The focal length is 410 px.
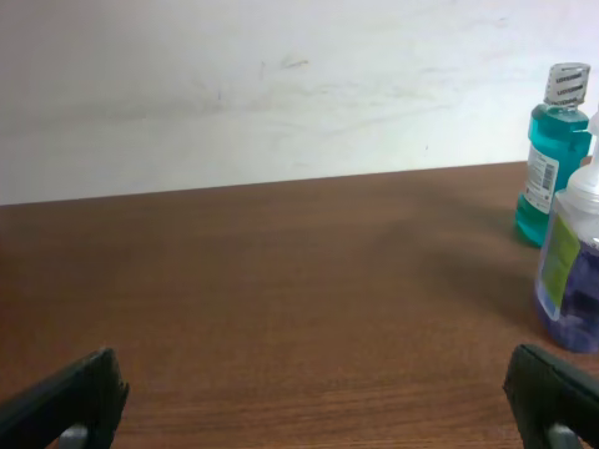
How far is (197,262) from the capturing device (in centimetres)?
46.4

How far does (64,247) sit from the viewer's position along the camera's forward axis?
1.739 ft

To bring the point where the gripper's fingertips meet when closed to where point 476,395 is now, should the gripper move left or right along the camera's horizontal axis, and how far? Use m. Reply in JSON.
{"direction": "right", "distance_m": 0.119}

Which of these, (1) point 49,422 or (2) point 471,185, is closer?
(1) point 49,422

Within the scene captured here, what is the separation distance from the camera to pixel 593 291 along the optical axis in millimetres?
268

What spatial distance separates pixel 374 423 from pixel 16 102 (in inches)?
25.06

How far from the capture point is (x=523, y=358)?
8.7 centimetres

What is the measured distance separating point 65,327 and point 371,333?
0.940 feet

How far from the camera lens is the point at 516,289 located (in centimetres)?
35.9

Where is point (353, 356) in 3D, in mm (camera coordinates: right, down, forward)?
(43, 104, 318)

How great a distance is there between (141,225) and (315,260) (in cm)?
26.4

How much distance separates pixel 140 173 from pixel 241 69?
0.758 feet

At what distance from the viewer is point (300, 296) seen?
39.1 centimetres

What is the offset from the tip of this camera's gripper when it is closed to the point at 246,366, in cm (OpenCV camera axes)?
(-4.6, 7.8, 22.8)

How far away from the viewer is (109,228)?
561 mm

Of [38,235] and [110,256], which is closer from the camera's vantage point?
[110,256]

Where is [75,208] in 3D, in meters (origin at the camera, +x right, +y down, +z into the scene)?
(-0.342, -0.024, 0.634)

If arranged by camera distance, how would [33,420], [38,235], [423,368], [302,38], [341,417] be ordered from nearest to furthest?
[33,420]
[341,417]
[423,368]
[302,38]
[38,235]

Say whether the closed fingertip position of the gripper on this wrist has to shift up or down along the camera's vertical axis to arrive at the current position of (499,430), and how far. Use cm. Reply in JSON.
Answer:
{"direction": "down", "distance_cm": 9.7}

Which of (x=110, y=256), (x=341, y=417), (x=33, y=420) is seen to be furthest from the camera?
(x=110, y=256)

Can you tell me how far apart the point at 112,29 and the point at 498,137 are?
1.824ft

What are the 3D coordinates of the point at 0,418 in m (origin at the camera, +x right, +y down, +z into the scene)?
(-0.047, 0.030, 0.065)

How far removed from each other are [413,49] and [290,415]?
47.2 cm

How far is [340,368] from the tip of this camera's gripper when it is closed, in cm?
22.8

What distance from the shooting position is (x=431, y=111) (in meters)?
0.573

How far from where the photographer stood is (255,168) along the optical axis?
0.629 metres

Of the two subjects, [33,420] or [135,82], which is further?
[135,82]
